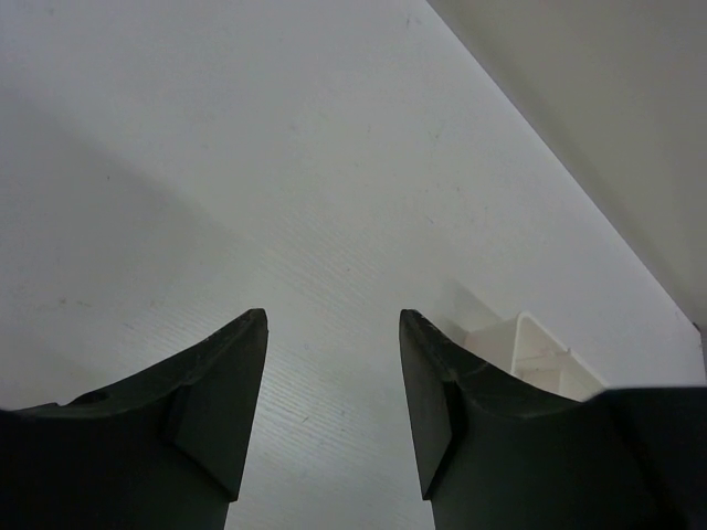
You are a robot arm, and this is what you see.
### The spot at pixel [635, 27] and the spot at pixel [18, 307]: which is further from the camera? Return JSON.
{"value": "spot at pixel [635, 27]"}

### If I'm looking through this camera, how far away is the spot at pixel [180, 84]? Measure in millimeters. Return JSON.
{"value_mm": 271}

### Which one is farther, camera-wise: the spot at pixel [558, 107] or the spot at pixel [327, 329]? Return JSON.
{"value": "spot at pixel [558, 107]"}

